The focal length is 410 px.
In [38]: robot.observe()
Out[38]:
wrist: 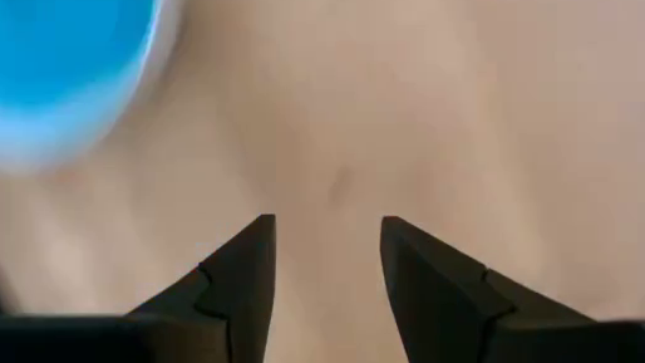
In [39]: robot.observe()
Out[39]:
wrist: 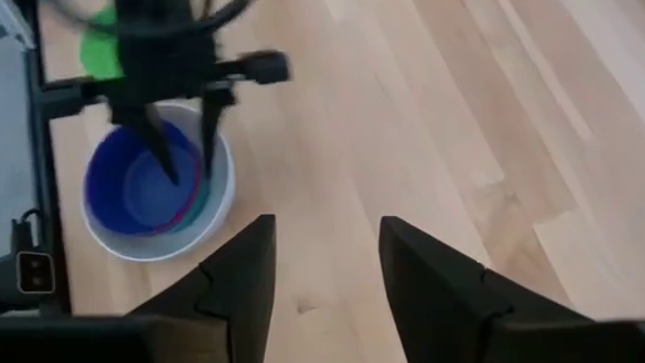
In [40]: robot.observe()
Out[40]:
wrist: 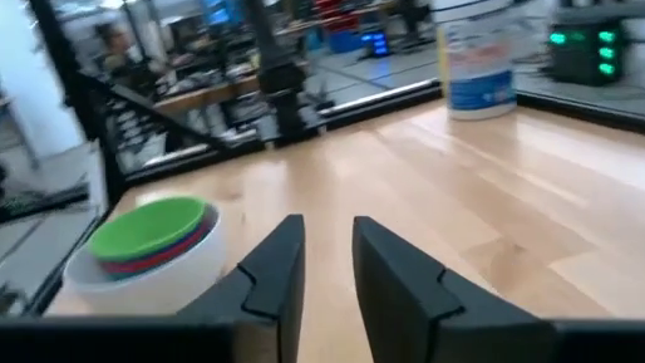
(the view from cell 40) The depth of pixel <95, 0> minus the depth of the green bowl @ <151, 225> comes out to two hundred eighty-four centimetres.
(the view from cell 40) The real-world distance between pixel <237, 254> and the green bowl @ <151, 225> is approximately twelve centimetres.
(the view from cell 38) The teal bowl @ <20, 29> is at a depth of twenty-one centimetres.
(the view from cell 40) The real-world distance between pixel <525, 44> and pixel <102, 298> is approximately five hundred nineteen centimetres.
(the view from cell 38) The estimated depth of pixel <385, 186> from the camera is twenty-three centimetres.
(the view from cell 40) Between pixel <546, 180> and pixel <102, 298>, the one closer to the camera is pixel <102, 298>.
